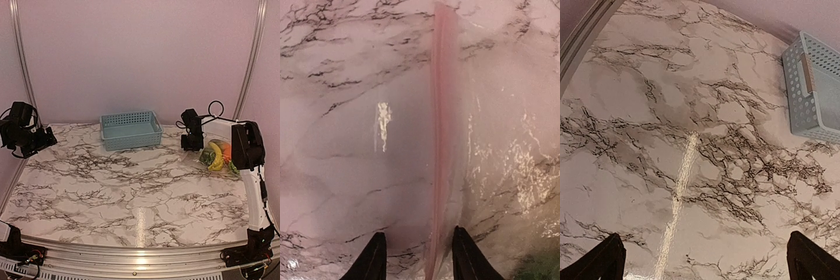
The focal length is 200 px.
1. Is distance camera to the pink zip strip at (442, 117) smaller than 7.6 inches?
yes
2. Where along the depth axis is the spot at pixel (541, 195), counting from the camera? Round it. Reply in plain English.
From where the picture was taken, the spot at pixel (541, 195) is about 4 inches away.
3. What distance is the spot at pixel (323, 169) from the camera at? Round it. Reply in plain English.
The distance from the camera to the spot at pixel (323, 169) is 4 inches.
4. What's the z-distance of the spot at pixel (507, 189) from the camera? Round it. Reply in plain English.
The spot at pixel (507, 189) appears at a camera distance of 4 inches.
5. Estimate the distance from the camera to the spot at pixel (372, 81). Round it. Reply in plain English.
The range from the camera to the spot at pixel (372, 81) is 4 inches.
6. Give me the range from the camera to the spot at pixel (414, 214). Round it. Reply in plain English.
The z-distance from the camera to the spot at pixel (414, 214) is 4 inches.
